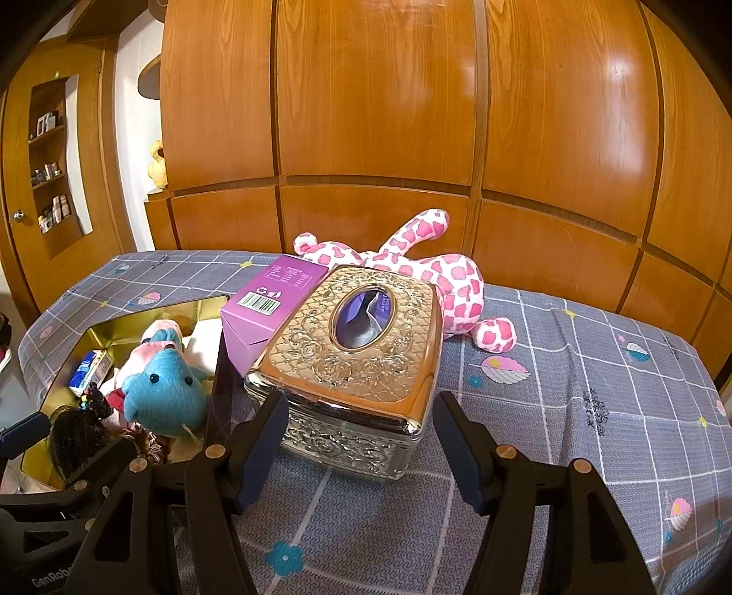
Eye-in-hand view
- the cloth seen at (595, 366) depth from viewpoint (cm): 30
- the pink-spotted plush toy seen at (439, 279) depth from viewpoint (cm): 27
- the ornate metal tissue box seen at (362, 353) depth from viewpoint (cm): 18
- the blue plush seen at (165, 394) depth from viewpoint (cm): 17
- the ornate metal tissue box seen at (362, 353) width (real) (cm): 11
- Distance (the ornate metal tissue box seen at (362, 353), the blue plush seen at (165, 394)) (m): 0.15
